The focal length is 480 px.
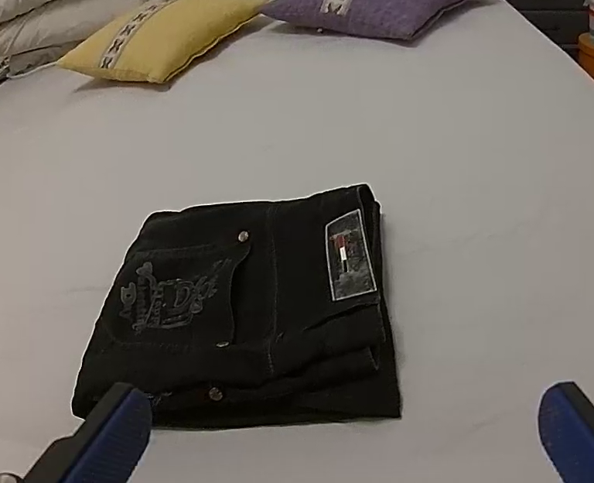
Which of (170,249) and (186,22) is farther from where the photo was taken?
(186,22)

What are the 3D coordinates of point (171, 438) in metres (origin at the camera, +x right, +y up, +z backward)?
(-0.108, -0.164, -0.366)

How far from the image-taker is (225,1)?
1.158 meters

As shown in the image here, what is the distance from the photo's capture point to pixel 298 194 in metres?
0.590

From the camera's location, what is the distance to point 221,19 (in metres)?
1.112

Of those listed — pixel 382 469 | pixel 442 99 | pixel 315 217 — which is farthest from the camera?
pixel 442 99

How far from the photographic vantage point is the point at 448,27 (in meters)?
0.966

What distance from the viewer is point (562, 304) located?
370mm

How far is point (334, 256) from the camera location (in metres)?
0.461

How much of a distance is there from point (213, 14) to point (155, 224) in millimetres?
767

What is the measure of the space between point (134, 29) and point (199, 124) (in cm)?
48.8

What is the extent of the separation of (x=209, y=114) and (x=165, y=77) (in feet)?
0.848

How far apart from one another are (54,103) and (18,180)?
453mm

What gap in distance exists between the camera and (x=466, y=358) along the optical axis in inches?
14.24

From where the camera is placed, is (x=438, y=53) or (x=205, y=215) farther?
(x=438, y=53)

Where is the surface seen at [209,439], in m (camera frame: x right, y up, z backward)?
(-0.074, -0.159, -0.359)

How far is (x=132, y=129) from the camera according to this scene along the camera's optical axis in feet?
2.862

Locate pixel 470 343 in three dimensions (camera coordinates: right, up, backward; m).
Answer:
(0.143, -0.085, -0.371)

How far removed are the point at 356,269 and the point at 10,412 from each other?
398mm

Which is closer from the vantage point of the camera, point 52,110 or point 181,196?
point 181,196

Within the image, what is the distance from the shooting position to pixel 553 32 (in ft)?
5.581

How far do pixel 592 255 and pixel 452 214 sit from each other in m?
0.159

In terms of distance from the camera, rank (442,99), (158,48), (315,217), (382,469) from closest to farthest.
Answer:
1. (382,469)
2. (315,217)
3. (442,99)
4. (158,48)
